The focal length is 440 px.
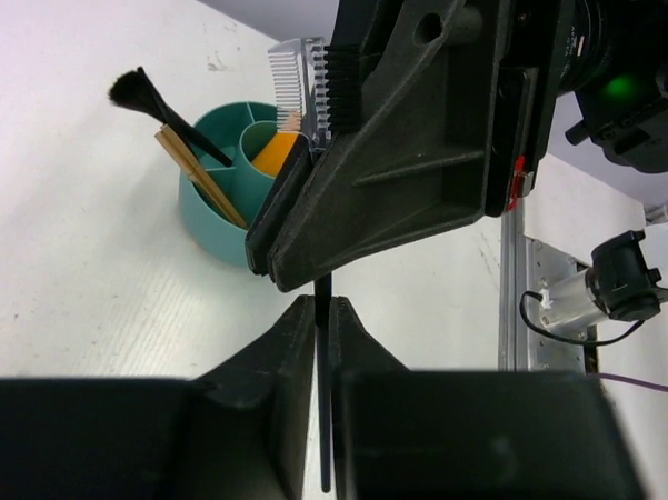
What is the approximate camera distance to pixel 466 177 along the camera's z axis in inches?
5.71

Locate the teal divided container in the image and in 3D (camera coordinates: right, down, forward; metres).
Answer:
(219, 223), at (-0.094, -0.021, 0.359)

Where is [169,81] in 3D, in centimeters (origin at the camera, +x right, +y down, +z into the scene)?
(-19.2, -19.6, 50.9)

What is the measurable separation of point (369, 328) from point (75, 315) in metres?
0.279

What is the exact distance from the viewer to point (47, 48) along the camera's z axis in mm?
465

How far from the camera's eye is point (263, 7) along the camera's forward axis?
2.032ft

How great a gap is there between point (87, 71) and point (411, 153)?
0.474 meters

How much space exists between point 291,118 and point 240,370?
69 millimetres

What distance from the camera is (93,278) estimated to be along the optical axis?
385 millimetres

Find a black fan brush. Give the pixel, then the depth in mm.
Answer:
[130, 88], 297 mm

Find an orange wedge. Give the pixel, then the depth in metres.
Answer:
[275,152], 0.391 metres

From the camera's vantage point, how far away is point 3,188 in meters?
0.388

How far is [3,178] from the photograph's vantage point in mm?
392

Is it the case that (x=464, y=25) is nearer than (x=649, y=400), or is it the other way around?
(x=464, y=25)

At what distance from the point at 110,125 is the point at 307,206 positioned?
42.3 cm

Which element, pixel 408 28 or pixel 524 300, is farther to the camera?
pixel 524 300

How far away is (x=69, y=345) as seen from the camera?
35.5cm

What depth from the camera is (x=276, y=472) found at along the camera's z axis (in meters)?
0.065

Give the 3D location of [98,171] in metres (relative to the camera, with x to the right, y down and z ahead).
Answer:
(-0.232, -0.077, 0.429)

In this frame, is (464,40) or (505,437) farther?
(464,40)
